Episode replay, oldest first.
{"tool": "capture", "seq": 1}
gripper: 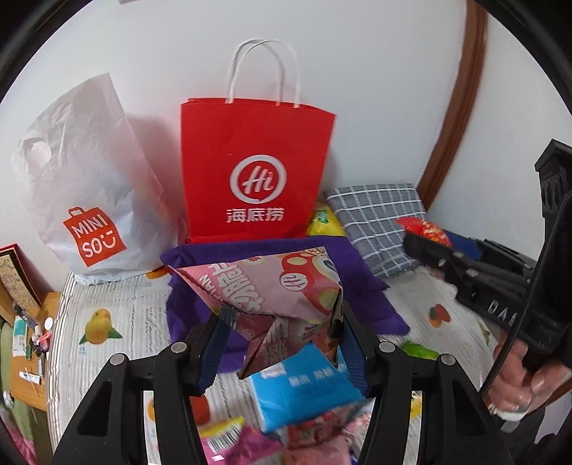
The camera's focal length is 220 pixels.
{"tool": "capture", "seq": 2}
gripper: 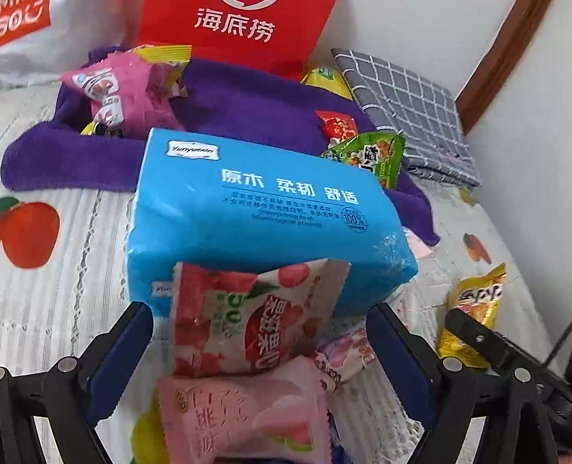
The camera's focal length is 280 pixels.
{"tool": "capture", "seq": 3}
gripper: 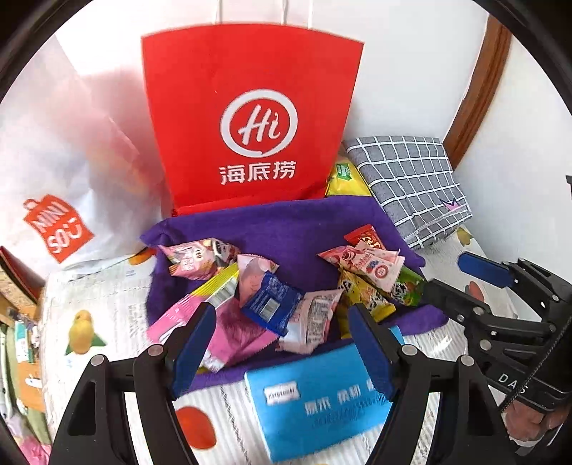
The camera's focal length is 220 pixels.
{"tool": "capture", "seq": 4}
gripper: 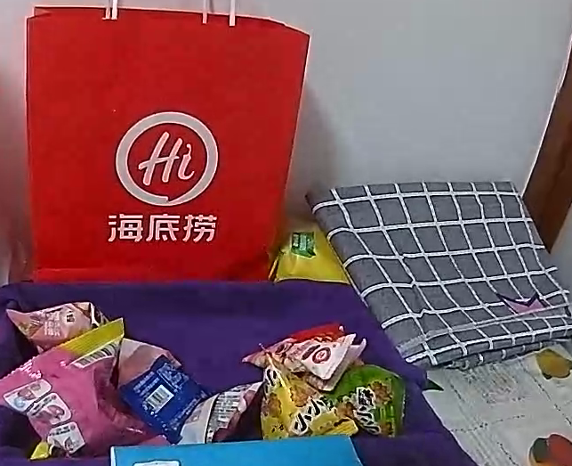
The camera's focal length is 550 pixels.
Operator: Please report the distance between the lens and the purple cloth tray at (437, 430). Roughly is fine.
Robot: Roughly 39 cm
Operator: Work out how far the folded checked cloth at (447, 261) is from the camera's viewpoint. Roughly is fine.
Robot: Roughly 63 cm
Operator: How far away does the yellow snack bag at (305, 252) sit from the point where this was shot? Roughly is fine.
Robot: Roughly 57 cm
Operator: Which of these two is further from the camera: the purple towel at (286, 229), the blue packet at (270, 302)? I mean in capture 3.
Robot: The purple towel
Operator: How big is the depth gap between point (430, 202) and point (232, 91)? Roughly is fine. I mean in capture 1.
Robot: Roughly 32 cm
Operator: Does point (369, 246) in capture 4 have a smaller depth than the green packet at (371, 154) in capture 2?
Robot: Nope
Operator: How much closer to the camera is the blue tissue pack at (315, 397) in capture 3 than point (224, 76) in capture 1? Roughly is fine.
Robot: 13 cm
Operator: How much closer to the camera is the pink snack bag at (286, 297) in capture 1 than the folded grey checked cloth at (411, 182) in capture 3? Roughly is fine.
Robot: 29 cm
